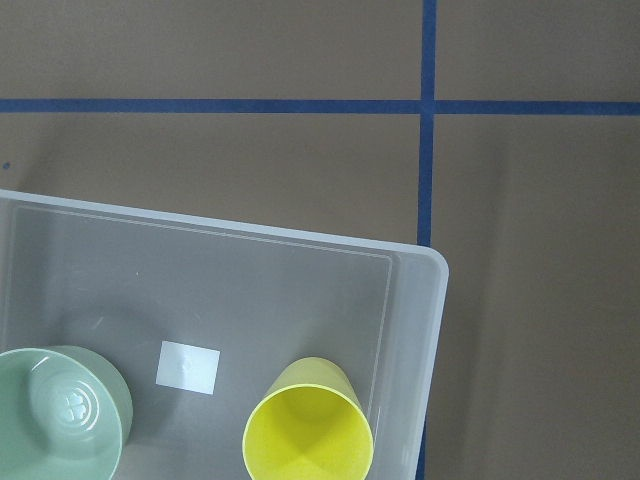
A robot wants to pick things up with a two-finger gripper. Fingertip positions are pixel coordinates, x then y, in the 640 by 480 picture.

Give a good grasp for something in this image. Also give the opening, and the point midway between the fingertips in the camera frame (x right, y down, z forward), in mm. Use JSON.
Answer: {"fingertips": [[192, 236], [196, 199]], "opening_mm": 27, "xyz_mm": [-91, -18, 338]}

